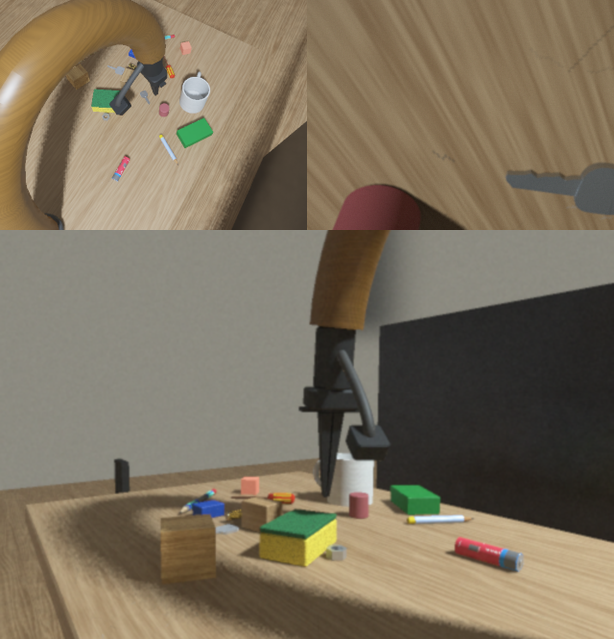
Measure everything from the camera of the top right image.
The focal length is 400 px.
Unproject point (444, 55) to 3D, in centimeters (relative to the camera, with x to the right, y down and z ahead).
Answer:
(-0.4, -1.7, 11.6)

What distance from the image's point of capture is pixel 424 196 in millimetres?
145

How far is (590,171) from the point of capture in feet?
0.432

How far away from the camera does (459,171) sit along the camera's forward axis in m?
0.138

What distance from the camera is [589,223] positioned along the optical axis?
149 millimetres

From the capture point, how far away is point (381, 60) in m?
0.118

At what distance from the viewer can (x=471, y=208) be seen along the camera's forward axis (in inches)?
5.79

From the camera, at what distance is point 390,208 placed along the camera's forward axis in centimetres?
13.3

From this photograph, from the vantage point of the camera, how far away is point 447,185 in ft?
0.465

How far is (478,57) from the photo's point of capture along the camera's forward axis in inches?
4.56
